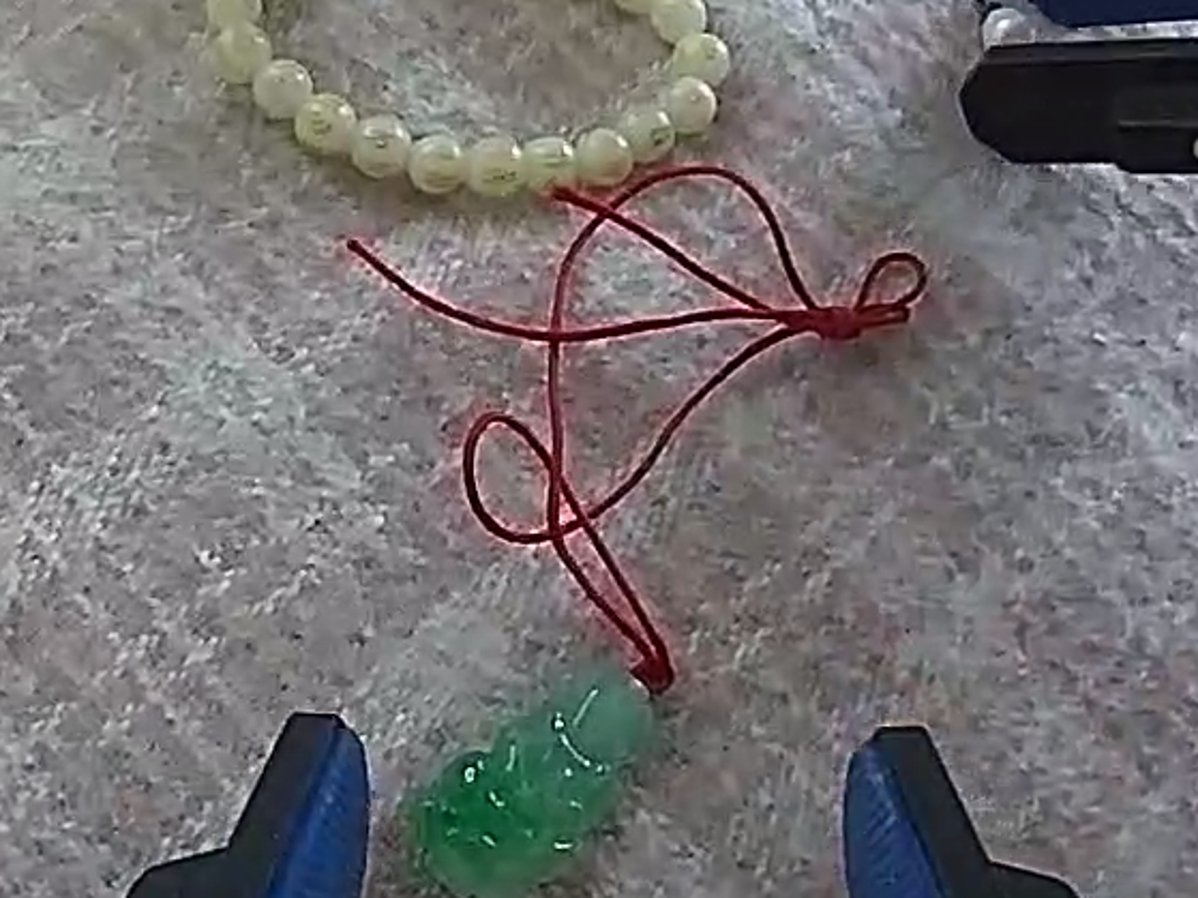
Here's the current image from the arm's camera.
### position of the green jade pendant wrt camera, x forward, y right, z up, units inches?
(5.6, -0.4, -1.8)

